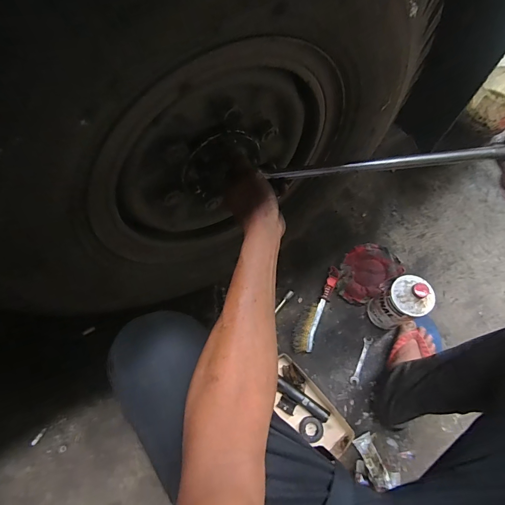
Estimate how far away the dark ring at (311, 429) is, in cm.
72.0
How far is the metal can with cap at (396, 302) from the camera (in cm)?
73.0
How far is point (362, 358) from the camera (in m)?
0.785
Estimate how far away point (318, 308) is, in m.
0.818
